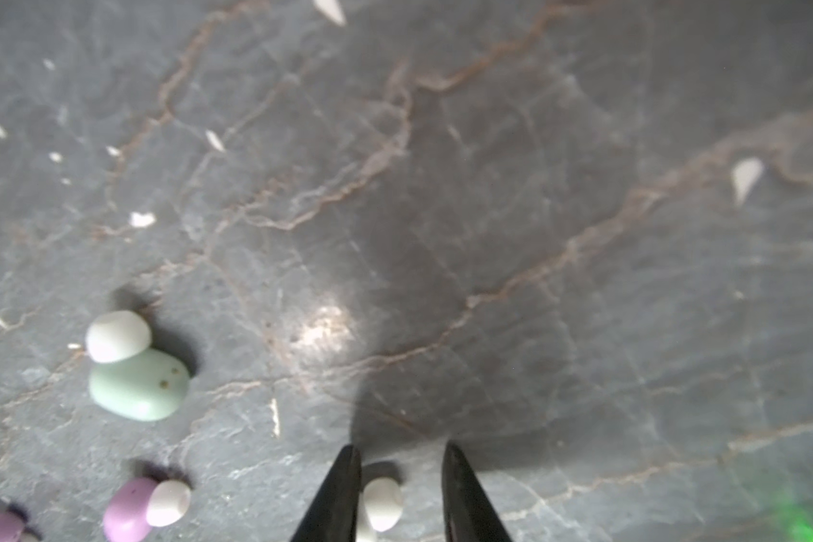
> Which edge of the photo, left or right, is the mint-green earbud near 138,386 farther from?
Right
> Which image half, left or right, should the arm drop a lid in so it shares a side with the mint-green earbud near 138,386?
Left
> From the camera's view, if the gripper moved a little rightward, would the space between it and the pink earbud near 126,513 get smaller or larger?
Larger
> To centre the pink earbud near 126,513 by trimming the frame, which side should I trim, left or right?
Right
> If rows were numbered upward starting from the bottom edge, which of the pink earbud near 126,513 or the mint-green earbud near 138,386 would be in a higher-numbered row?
The mint-green earbud
